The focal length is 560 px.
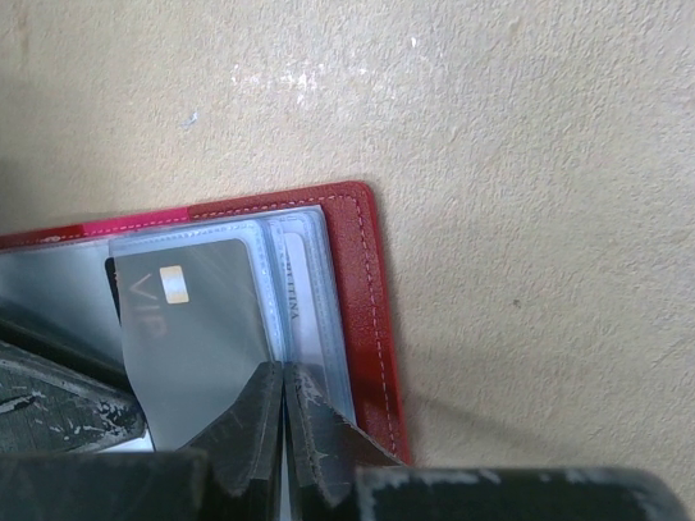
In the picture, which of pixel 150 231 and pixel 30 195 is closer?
pixel 150 231

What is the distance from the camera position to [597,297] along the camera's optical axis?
12.9 centimetres

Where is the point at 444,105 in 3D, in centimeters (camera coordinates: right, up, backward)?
(2.2, 3.5, -13.1)

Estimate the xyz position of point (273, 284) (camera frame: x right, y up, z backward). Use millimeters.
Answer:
(-20, -6, -146)

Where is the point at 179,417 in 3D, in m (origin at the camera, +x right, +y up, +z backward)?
(-0.052, -0.048, -0.165)

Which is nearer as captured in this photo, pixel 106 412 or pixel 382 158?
pixel 382 158

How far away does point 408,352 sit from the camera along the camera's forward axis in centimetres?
15.0

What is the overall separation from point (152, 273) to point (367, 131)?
0.073 m

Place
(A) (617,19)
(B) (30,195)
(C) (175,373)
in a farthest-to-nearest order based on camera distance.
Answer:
(B) (30,195), (C) (175,373), (A) (617,19)

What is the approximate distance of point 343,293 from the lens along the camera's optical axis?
14.8 cm

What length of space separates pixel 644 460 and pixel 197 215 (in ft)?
0.433

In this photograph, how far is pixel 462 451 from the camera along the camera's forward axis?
15.1 centimetres

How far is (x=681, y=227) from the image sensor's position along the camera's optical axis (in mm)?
120

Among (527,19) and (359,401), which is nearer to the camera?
(527,19)

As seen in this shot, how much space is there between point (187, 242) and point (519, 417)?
0.324 feet

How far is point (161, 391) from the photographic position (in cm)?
16.5

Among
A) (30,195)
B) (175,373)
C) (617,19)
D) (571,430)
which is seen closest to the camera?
(617,19)

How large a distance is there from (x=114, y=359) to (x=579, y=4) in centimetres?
16.3

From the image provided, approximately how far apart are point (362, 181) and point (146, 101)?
72 millimetres

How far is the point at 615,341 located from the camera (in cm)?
13.0

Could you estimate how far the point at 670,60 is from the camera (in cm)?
11.4

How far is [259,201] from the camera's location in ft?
0.508

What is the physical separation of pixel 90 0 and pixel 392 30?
3.78 inches
